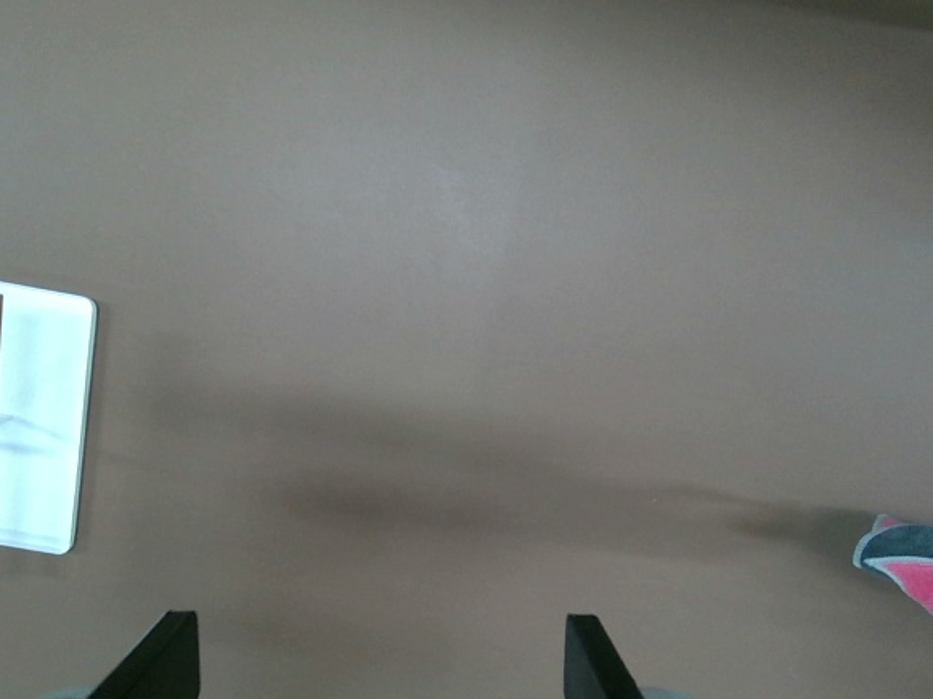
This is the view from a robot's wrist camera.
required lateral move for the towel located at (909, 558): right
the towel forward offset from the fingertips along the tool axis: 0.255 metres
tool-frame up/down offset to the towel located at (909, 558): 0.074 metres down
